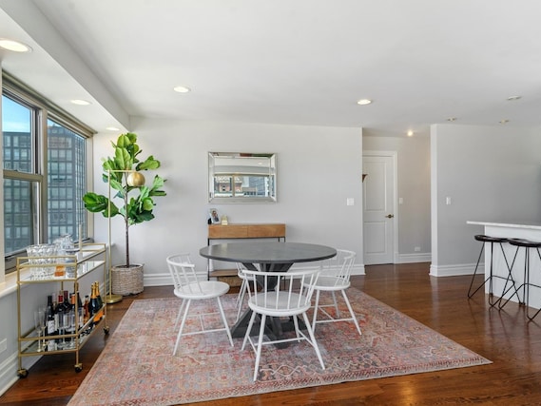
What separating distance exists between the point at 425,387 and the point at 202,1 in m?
2.71

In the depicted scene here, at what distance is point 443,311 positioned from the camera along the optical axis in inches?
135

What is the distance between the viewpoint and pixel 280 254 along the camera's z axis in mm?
2646

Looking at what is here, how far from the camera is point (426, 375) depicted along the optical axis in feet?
7.12

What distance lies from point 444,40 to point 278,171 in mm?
2907

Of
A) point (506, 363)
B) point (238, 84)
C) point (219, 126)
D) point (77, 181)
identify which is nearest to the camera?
point (506, 363)

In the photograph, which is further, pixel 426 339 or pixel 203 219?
pixel 203 219

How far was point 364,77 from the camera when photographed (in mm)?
3050

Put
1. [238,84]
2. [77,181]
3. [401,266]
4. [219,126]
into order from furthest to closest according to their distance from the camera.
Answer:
[401,266] → [219,126] → [77,181] → [238,84]

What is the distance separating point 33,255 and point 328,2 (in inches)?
102

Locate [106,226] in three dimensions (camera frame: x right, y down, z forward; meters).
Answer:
(-2.24, 0.33, 4.45)

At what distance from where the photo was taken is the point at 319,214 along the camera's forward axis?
5.05 m

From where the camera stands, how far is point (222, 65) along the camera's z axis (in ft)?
9.08

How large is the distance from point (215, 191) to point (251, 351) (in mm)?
2655

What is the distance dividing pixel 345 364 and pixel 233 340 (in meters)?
0.93

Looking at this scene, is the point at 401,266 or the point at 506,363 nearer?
the point at 506,363

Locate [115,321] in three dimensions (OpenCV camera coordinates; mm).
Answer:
(-1519, 1166, 3183)

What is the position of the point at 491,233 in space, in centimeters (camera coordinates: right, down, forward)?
(279, 38, 406)

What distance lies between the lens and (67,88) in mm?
2707

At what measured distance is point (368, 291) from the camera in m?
4.21

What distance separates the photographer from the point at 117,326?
10.0 ft

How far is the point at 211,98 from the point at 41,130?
1.67 metres

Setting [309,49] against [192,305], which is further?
[192,305]
